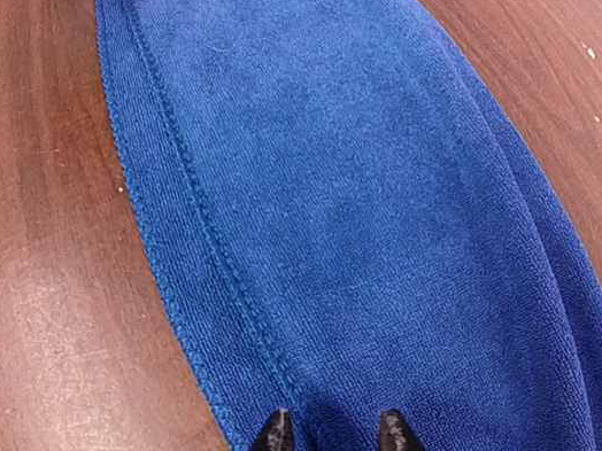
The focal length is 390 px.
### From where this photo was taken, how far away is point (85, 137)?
13.6 cm

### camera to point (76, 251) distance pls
12.2 cm

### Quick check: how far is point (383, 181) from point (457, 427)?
8.5 cm

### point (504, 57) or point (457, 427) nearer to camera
point (457, 427)

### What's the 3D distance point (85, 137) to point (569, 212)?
19.9 cm

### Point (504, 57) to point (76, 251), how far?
20.4 cm

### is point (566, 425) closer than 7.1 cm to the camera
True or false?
false

